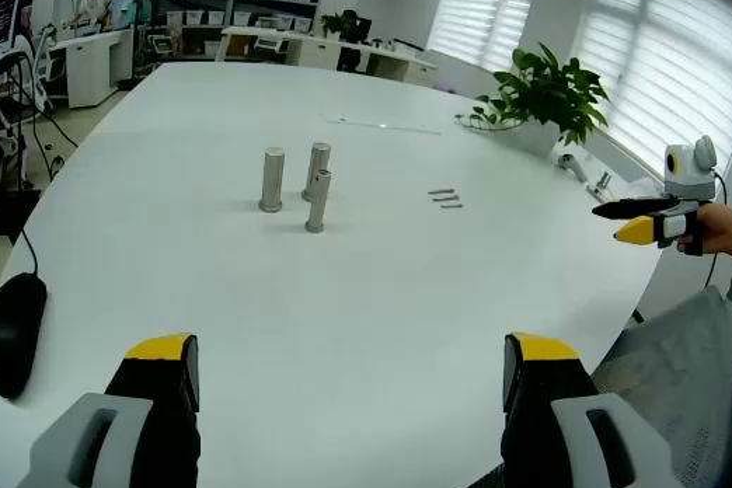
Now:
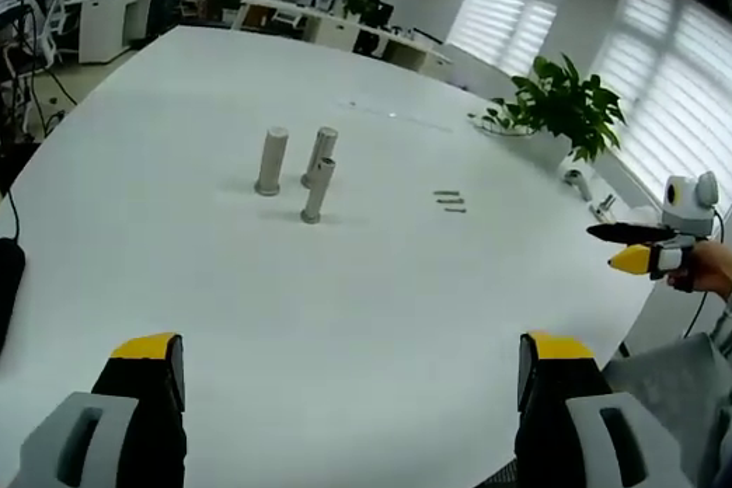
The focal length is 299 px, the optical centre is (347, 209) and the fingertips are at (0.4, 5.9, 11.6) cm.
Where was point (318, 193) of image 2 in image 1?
[319, 204]
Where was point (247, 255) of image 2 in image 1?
[257, 269]
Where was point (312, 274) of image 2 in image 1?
[320, 280]
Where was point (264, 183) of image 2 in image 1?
[267, 200]
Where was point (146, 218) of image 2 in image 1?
[156, 244]
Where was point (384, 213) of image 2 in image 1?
[384, 217]
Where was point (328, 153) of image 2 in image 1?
[324, 165]
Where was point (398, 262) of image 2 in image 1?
[403, 261]
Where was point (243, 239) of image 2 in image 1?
[251, 254]
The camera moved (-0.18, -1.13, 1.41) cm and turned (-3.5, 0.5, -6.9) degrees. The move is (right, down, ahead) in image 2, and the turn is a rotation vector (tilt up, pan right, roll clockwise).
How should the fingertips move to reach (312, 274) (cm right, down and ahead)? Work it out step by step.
Match in image 1: (320, 280)
Lens distortion: small
With the camera's turn undone = (320, 280) rotated by (3.5, -0.5, 6.9) degrees = (311, 257)
Parallax in y = 257 - 274 = -17 px
Pixels from centre = 257 - 209 = 48 px
Depth = (focal length · move down - pixels from centre · move ahead) / parallax = (299 · (-1.13) - 48 · 1.41) / (-17) = (-337.87 - 67.68) / (-17) = -405.55 / (-17) = 23.9 cm
Right of the camera = (x - centre x) · depth / focal length = (312 - 347) · 23.9 / 299 = -2.8 cm
Down from the camera = (y - centre y) · depth / focal length = (274 - 209) · 23.9 / 299 = 5.2 cm
From the fingertips = (right, down, depth) - fingertips = (-2.8, 5.2, 23.9) - (0.4, 5.9, 11.6) = (-3.2, -0.7, 12.3) cm
Between the fingers? no
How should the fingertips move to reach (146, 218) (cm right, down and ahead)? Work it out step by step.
Match in image 1: (156, 244)
Lens distortion: large, but it has little effect on this depth
With the camera's turn undone = (156, 244) rotated by (3.5, -0.5, 6.9) degrees = (151, 202)
Parallax in y = 202 - 218 = -16 px
Pixels from centre = 202 - 209 = -7 px
Depth = (focal length · move down - pixels from centre · move ahead) / parallax = (299 · (-1.13) - (-7) · 1.41) / (-16) = (-337.87 - (-9.87)) / (-16) = -328 / (-16) = 20.5 cm
Right of the camera ≈ -16.5 cm
Down from the camera ≈ 0.7 cm
From the fingertips = (right, down, depth) - fingertips = (-16.5, 0.7, 20.5) - (0.4, 5.9, 11.6) = (-16.9, -5.2, 8.9) cm
Between the fingers? no
